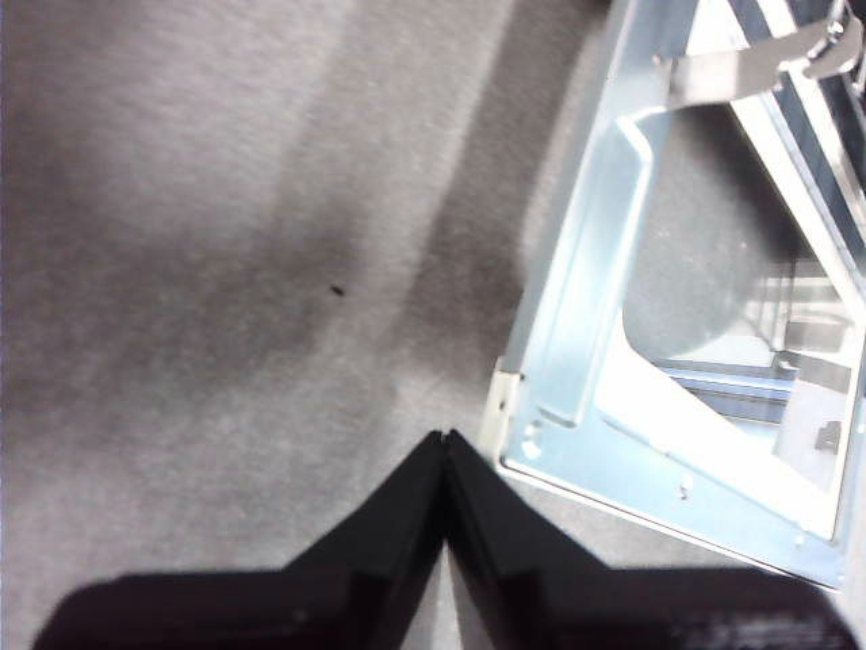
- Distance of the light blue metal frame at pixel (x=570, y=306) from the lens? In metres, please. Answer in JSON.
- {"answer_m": 0.133}
